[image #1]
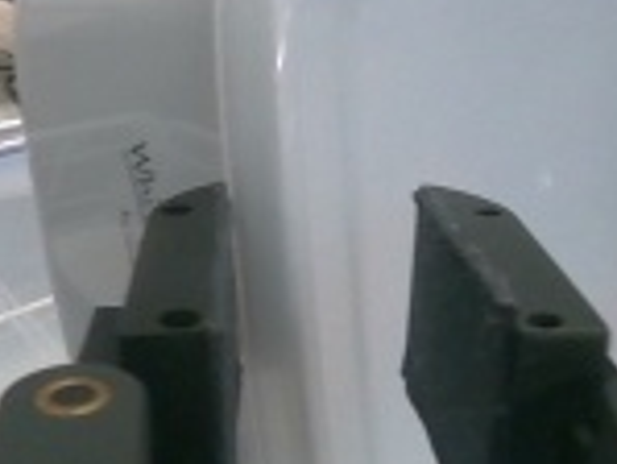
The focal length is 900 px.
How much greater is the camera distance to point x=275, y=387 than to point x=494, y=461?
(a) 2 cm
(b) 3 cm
b
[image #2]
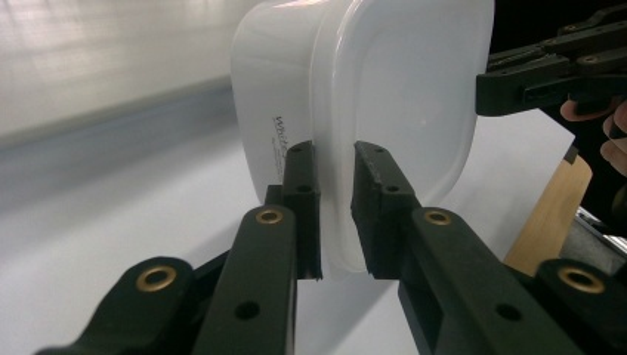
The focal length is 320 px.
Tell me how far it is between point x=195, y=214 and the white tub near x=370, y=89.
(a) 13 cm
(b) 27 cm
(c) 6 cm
a
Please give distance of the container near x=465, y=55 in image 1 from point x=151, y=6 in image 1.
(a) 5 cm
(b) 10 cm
a
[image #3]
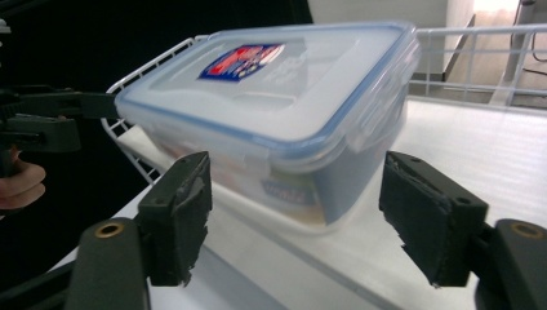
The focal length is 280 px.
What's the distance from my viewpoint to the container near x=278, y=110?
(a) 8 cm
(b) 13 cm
b
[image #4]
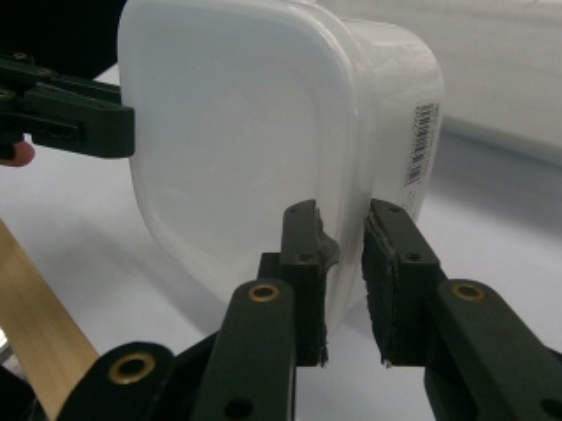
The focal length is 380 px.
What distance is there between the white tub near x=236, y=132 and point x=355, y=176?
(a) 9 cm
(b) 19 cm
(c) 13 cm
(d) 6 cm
d
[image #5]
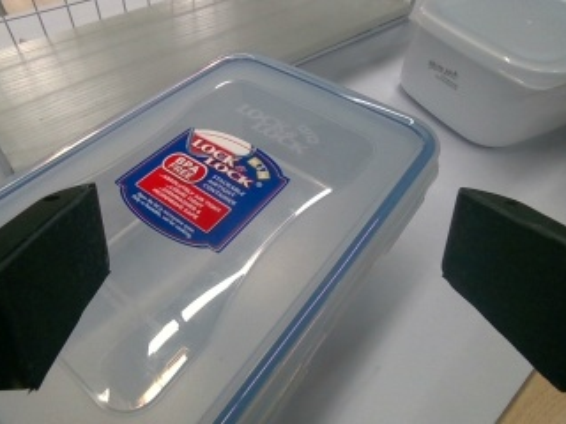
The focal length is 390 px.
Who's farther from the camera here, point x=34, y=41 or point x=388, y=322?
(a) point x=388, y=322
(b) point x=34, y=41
b
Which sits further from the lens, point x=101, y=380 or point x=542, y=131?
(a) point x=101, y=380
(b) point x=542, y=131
b
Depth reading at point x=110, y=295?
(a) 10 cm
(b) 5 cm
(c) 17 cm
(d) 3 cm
c
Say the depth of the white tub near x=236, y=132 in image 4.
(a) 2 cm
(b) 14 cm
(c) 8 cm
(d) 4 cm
b
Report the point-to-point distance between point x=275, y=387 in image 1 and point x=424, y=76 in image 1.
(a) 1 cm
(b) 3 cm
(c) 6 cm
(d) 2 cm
c
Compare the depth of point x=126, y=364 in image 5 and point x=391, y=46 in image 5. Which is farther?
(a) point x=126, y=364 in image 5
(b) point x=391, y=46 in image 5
b
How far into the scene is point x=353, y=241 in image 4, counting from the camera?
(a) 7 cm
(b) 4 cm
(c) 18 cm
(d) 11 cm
d
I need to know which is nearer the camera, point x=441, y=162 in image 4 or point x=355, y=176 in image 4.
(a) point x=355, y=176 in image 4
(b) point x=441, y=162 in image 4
a
